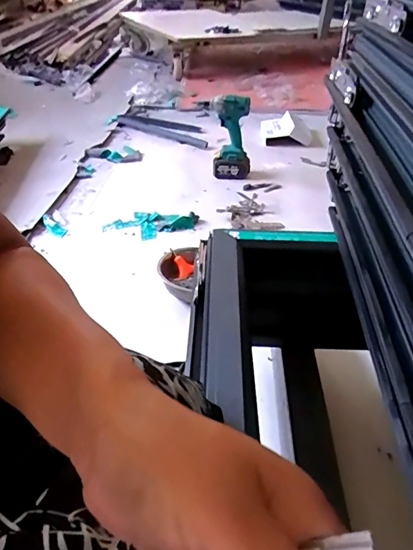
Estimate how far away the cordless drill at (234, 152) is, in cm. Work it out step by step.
Endpoints: (230, 94), (230, 179)
Real span ~ 27.5 cm
Span in pixels = 179 - 94 = 85 px
Focal length ~ 440 px
Depth = focal length * real span / span in pixels = 440 * 27.5 / 85 = 142.4 cm
